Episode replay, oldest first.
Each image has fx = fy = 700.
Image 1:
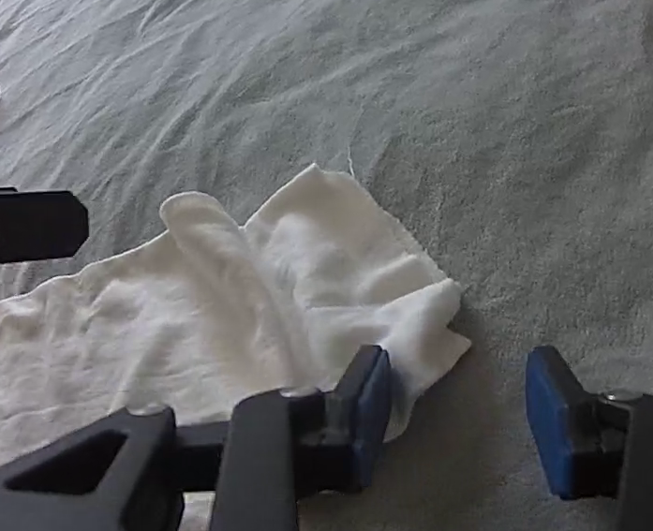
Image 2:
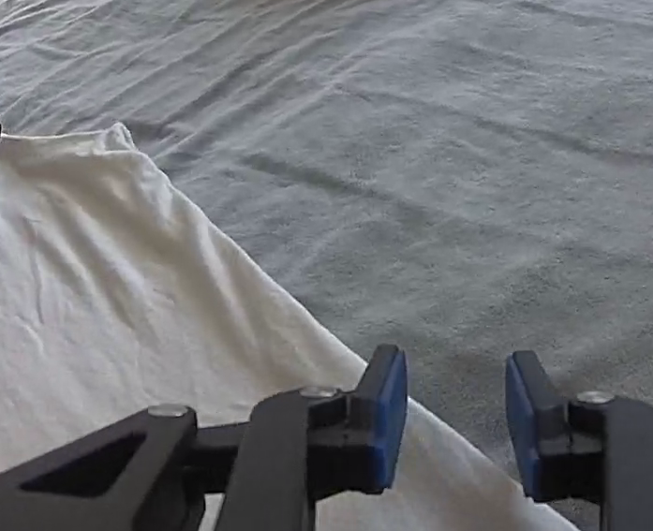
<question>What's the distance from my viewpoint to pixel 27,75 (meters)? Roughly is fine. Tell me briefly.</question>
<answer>0.42 m, roughly.</answer>
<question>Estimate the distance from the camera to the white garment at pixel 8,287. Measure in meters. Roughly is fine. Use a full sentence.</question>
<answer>The camera is 0.25 m from the white garment at pixel 8,287.</answer>
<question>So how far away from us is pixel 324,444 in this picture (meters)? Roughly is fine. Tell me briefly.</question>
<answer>It's roughly 0.09 m from the lens.</answer>
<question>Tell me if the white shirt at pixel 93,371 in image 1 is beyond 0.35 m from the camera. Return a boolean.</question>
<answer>False</answer>
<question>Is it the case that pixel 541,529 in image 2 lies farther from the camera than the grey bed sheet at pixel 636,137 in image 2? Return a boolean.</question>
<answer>False</answer>
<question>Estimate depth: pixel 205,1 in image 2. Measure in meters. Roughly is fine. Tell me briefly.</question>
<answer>Roughly 0.45 m.</answer>
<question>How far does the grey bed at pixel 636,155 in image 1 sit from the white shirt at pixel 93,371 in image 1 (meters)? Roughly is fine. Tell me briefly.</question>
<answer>~0.19 m</answer>
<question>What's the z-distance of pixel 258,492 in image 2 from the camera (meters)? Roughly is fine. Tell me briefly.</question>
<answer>Its depth is about 0.07 m.</answer>
